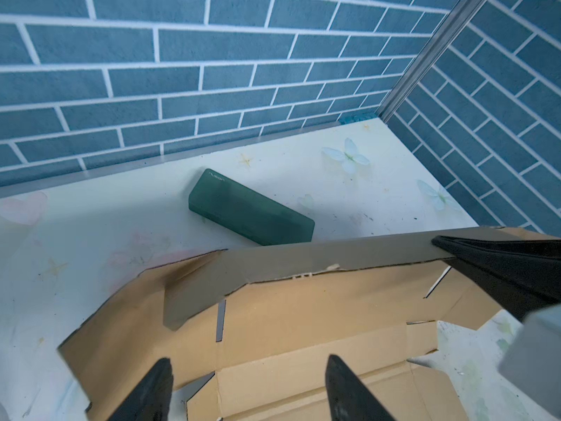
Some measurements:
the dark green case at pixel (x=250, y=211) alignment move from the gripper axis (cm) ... right by 1.1, down by 5.4
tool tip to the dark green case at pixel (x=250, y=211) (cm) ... 28.4
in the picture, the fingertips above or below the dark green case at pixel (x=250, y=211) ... below
